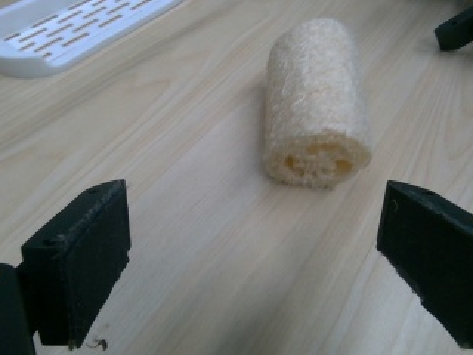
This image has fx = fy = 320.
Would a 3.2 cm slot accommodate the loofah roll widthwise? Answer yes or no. no
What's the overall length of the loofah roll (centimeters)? 8.6 cm
